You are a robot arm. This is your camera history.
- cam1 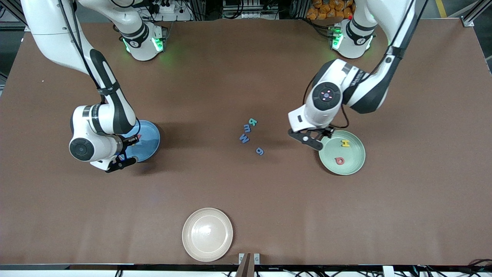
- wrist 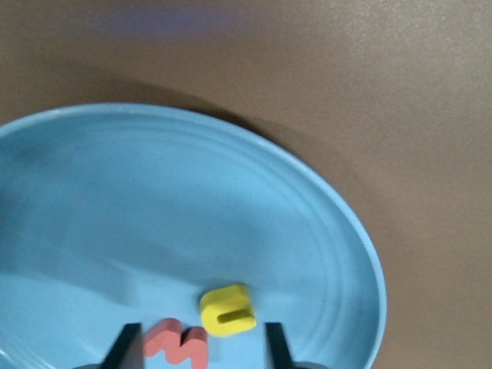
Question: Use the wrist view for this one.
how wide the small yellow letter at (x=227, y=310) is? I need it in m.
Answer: about 0.023 m

